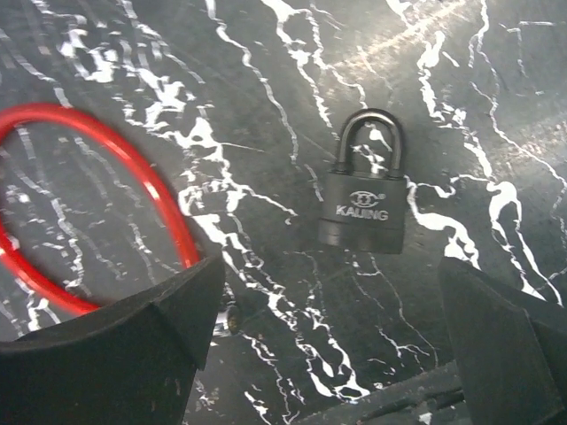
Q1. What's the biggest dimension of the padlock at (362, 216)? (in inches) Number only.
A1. 3.5

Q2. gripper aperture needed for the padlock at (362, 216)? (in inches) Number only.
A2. 1.9

